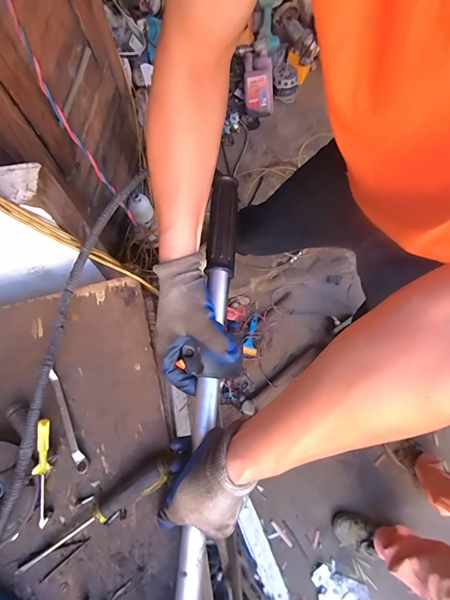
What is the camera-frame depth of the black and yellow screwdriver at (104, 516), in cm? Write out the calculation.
Edges: (15, 573), (175, 458)
True span across the line of sight: about 21.5 cm
Apparent span = sqrt((175 - 15)^2 + (573 - 458)^2) = 197 px
Focal length: about 320 px
Distance = focal length * true span / apparent span = 320 * 21.5 / 197 = 34.9 cm
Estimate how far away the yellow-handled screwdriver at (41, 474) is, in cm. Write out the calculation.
Edges: (44, 418), (39, 528)
True span across the line of sight: about 12.0 cm
Apparent span = sqrt((44 - 39)^2 + (528 - 418)^2) = 110 px
Distance = focal length * true span / apparent span = 320 * 12.0 / 110 = 34.9 cm
